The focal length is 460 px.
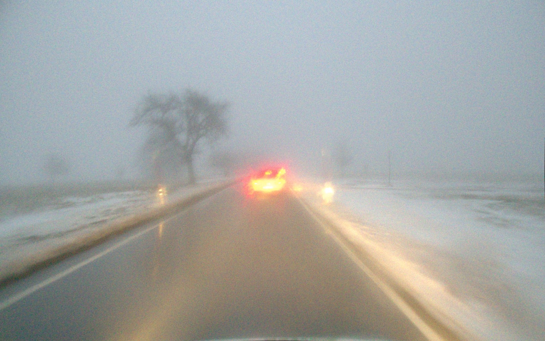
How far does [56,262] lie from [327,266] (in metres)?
4.37

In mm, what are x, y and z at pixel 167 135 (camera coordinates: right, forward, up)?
(-4269, 17820, 1182)

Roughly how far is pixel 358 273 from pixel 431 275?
3.51 feet

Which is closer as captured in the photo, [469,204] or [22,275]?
[22,275]

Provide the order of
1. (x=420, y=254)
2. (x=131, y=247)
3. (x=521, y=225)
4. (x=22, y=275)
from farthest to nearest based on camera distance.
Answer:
(x=521, y=225)
(x=131, y=247)
(x=420, y=254)
(x=22, y=275)

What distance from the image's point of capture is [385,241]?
9533 mm

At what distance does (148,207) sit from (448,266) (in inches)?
499

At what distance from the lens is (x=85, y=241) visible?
9028mm

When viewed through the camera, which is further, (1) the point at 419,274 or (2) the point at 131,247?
(2) the point at 131,247

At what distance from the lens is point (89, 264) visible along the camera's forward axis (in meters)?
7.33

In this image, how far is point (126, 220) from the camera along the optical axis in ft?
42.1

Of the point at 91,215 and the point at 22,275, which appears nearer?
the point at 22,275

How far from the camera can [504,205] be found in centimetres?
1828

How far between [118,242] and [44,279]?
3167 mm

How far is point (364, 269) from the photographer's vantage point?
713 cm

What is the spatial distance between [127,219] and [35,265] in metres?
6.33

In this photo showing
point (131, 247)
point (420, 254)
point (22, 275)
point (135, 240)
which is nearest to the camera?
point (22, 275)

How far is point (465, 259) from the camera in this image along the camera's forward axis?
26.4 feet

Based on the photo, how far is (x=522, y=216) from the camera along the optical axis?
49.9 feet

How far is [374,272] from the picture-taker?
6980 millimetres

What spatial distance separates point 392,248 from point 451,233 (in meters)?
3.42

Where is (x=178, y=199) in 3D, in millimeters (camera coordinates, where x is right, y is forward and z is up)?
(-4495, 20961, -1394)

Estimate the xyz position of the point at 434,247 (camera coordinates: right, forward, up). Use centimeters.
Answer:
(314, 914, -151)
